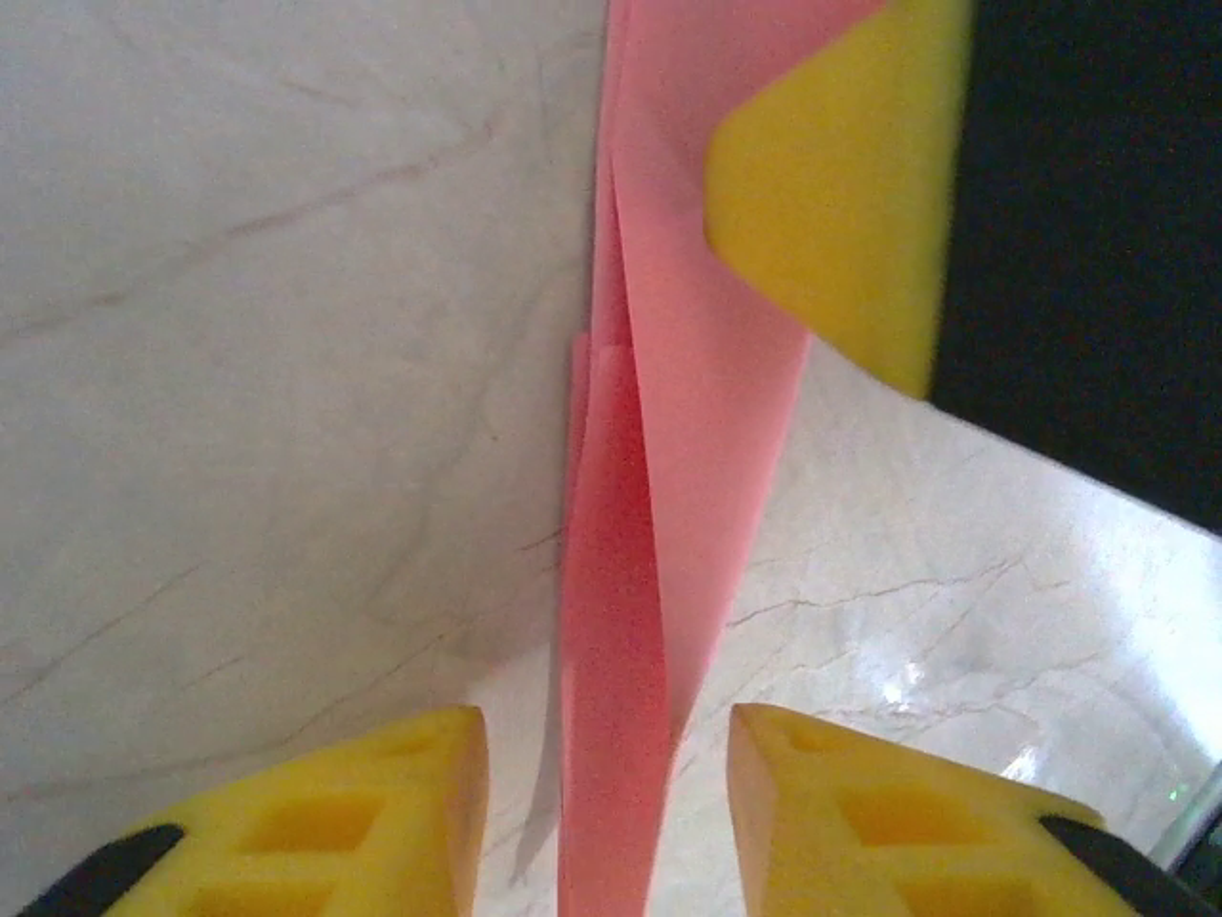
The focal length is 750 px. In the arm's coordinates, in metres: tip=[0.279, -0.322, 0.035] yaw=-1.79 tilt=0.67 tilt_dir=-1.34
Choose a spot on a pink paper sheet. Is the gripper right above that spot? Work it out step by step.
Pink paper sheet: pixel (684, 363)
Spot straight below the gripper: (541, 695)
Error right in the image ≈ 0.023 m
Error up in the image ≈ 0.045 m
Image right, in the arm's axes = (cos(yaw), sin(yaw)) = (cos(-1.79), sin(-1.79)) = (-0.217, -0.976)
Image up, in the arm's axes = (-sin(yaw), cos(yaw)) = (0.976, -0.217)
Move = error right · image right + error up · image up = 0.023 · (-0.217, -0.976) + 0.045 · (0.976, -0.217) = (0.039, -0.032) m
New position = tip + move = (0.279, -0.322) + (0.039, -0.032) = (0.318, -0.354) m
Distance to move = √(0.039² + (-0.032)²) = 0.050 m
Lined up (within 0.02 m)? 0.050 ≥ 0.02, so no
